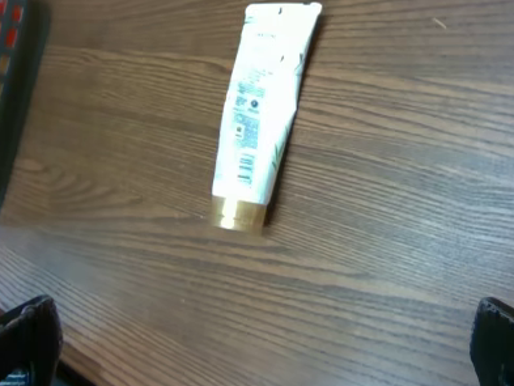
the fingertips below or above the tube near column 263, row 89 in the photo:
below
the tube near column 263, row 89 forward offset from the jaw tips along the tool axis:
29.3 centimetres
